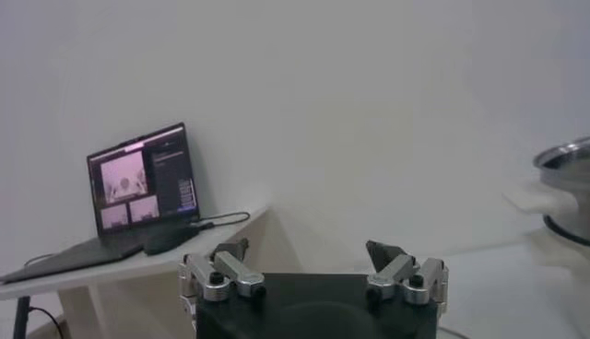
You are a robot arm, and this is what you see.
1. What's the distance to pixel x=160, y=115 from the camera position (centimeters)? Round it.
83cm
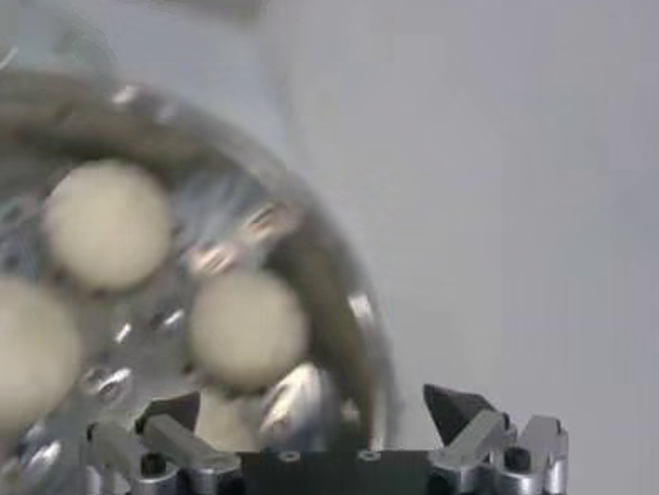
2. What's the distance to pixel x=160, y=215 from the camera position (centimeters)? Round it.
34cm
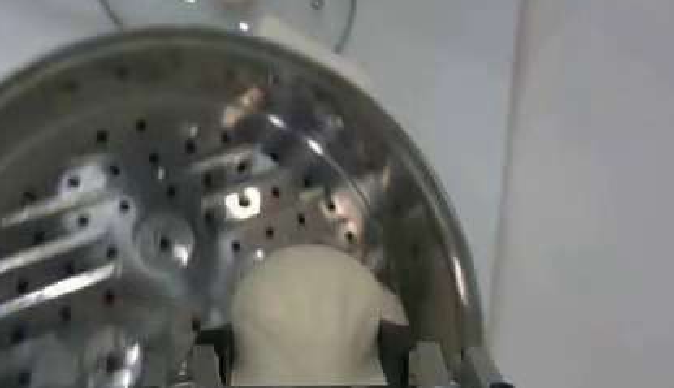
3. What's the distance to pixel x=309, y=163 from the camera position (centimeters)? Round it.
36cm
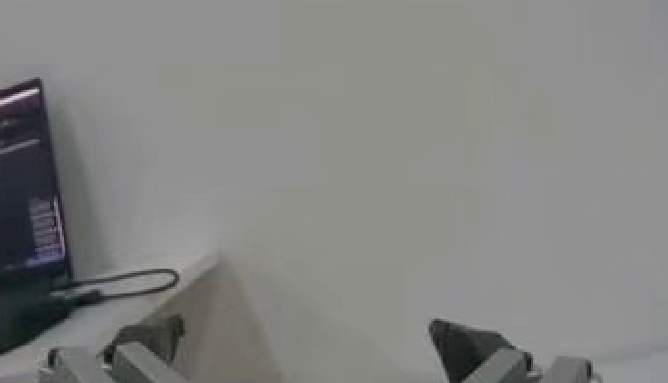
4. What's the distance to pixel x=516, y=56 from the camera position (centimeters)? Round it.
66cm
